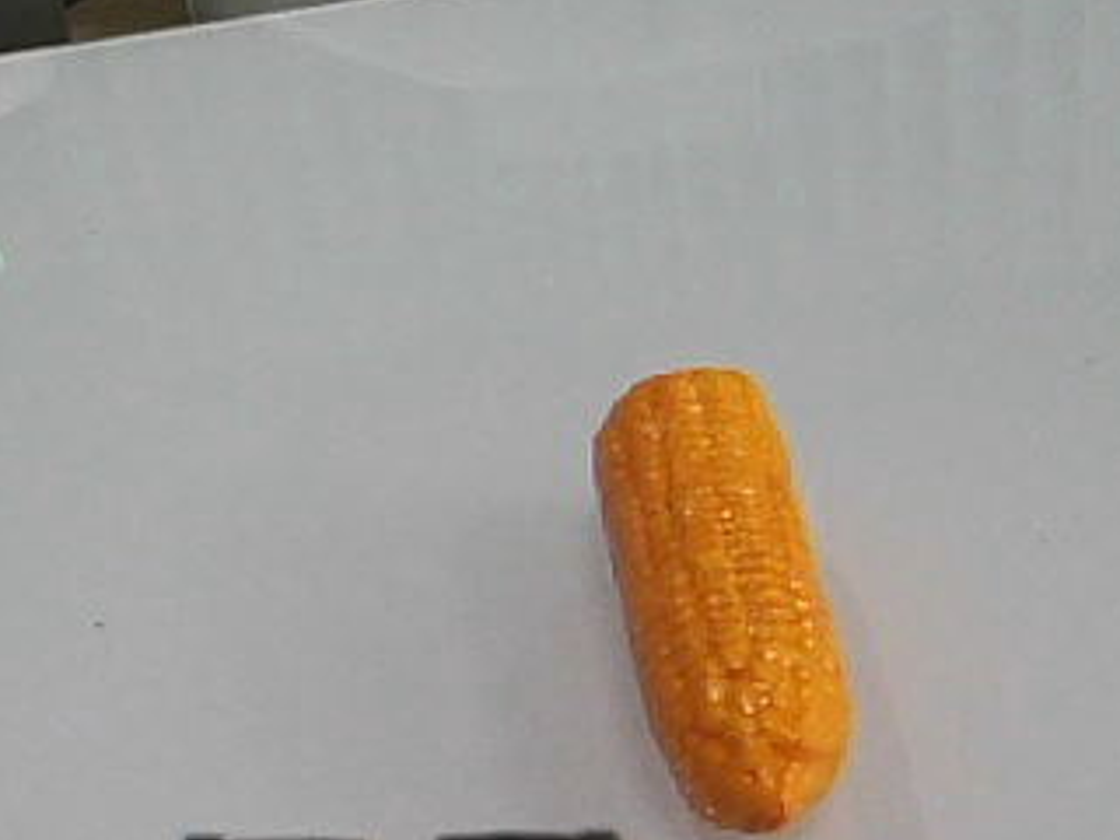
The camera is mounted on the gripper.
> The orange corn cob — how wide is it in reality (inches)?
~1.5 in.
> Estimate how far from the lens the orange corn cob is. In inches, please.
~13.1 in.
